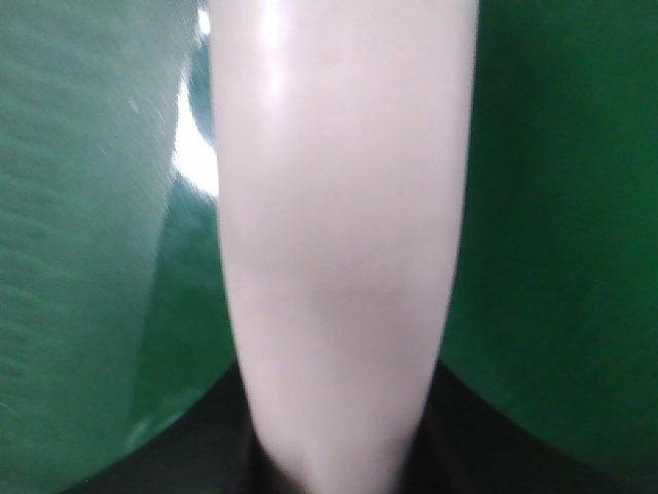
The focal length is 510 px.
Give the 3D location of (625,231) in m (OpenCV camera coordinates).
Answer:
(0.150, 0.001, 0.260)

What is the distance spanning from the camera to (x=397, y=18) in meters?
0.065

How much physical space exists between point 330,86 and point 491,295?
8.73 inches

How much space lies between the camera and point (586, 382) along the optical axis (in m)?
0.263

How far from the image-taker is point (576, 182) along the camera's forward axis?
261mm

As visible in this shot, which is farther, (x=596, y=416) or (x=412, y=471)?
(x=596, y=416)

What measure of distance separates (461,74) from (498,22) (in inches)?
8.53

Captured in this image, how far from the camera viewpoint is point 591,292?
0.859ft

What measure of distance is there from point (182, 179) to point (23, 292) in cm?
10.9

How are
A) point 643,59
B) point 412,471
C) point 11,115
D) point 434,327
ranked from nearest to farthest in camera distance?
point 412,471, point 434,327, point 643,59, point 11,115

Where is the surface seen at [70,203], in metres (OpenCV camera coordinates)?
(-0.140, -0.014, 0.277)

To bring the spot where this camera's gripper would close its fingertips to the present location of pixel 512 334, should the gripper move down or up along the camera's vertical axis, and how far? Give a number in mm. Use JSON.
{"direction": "down", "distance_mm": 25}

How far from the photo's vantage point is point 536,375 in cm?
26.4

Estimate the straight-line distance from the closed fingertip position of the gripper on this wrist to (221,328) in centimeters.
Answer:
16.7

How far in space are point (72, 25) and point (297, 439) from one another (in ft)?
0.918

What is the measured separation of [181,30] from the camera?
271 mm

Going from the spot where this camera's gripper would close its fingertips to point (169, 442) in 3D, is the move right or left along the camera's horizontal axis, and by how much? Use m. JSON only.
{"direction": "left", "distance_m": 0.022}

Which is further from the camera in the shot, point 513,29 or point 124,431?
point 124,431

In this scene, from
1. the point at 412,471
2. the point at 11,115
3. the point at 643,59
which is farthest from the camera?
the point at 11,115

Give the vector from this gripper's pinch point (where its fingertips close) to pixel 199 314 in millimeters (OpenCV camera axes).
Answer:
(-70, 17, 156)

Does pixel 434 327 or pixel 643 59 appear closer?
pixel 434 327

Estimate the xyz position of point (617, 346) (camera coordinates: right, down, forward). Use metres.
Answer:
(0.147, 0.060, 0.262)

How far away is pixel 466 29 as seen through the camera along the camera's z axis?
0.073 meters

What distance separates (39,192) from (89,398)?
116 millimetres

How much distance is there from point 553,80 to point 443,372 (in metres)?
0.217

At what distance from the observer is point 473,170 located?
257mm

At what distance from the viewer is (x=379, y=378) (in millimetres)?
80
